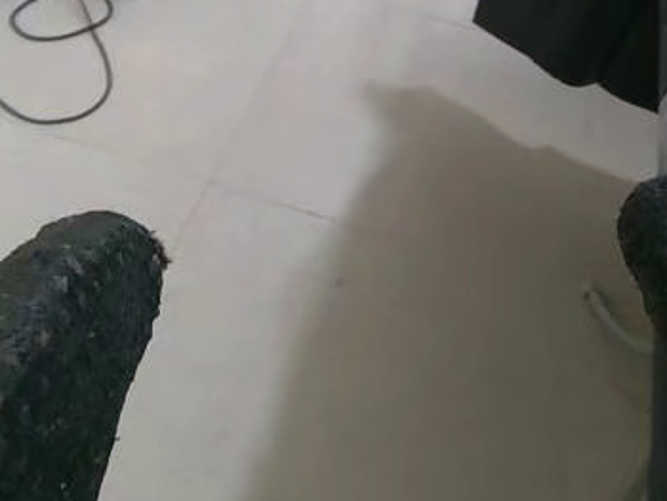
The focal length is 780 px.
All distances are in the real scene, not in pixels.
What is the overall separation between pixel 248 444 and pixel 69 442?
83.5 centimetres

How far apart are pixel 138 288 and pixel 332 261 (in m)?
0.958

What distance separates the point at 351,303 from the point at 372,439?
18.0cm

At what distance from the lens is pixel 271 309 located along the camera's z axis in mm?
993

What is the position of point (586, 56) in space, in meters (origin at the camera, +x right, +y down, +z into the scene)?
(0.312, -0.241, 0.943)

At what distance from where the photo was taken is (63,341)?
0.075 meters

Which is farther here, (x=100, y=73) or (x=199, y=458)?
(x=100, y=73)

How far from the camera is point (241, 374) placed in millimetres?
933

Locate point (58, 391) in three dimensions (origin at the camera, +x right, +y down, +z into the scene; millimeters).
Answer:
(-26, 13, 74)

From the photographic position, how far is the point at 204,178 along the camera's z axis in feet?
3.600

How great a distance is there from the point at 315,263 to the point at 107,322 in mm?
960

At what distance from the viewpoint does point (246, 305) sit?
99.1 centimetres

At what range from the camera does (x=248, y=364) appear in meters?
0.943

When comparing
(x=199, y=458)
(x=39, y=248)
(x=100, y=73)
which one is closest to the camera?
(x=39, y=248)

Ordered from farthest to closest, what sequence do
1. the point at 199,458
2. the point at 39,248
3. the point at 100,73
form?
the point at 100,73
the point at 199,458
the point at 39,248

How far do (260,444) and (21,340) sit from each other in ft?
2.790

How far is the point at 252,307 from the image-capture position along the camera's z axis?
3.250 feet

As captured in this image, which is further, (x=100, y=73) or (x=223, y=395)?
(x=100, y=73)

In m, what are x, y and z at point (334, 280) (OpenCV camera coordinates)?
(0.000, 0.038, 1.034)

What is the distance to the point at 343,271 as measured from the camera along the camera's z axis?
1.045 m

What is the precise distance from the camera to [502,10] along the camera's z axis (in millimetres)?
1019
